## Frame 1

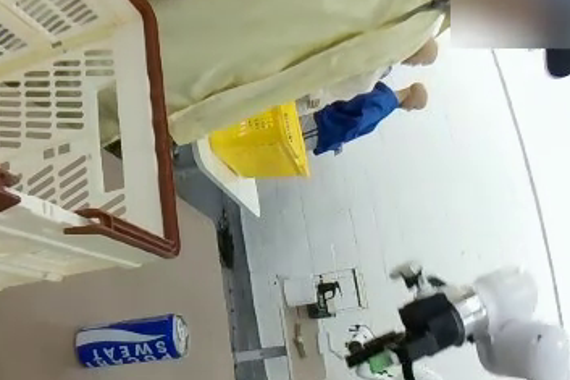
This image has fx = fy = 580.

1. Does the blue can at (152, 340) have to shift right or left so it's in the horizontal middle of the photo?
Right
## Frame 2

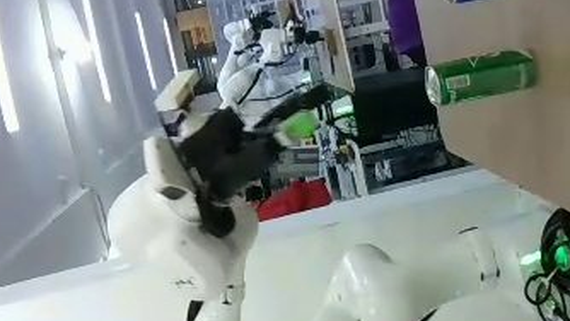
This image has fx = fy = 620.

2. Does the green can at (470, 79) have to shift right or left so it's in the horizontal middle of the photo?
Left
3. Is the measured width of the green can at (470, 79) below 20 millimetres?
Nope
